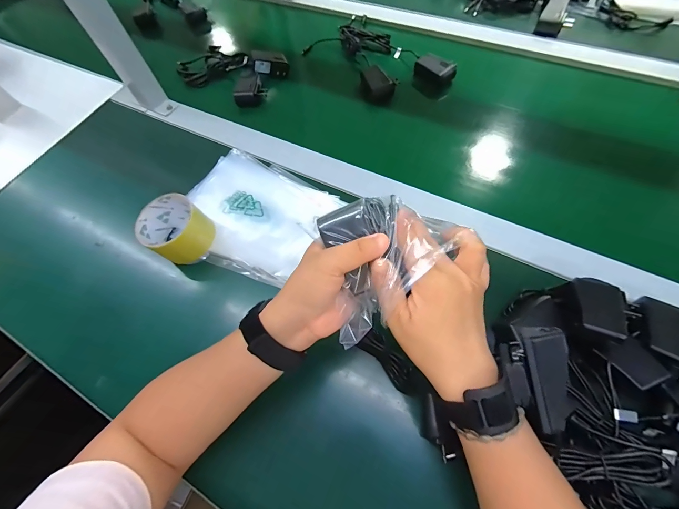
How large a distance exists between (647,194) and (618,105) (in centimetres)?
18.7

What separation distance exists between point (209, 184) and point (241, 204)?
0.082 metres

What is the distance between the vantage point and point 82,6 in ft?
1.515

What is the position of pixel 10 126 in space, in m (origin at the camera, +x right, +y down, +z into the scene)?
(-0.683, -0.266, 0.643)

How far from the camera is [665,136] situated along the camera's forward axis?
22.22 inches

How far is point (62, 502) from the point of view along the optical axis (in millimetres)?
201

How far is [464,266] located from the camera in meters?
0.243

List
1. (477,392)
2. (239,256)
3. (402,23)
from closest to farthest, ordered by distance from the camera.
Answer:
(477,392) < (239,256) < (402,23)

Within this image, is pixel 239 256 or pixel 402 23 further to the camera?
pixel 402 23

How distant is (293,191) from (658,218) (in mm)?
724

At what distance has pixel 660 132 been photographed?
1.869ft

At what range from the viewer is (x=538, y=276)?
41.1cm

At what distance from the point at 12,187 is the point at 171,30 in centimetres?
56.5

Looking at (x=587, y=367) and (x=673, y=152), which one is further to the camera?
(x=673, y=152)

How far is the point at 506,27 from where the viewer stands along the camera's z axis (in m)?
0.647

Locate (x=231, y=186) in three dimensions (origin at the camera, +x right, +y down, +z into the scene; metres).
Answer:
(-0.170, -0.107, 0.486)

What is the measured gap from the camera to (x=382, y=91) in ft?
1.849

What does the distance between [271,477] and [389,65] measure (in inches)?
29.23

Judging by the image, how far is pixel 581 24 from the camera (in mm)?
665

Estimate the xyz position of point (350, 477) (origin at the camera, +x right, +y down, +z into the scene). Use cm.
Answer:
(1.2, 24.9, 34.6)

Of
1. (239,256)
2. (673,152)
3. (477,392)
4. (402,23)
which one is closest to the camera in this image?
(477,392)

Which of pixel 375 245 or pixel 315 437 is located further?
pixel 315 437

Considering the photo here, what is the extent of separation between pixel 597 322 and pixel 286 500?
37.1cm
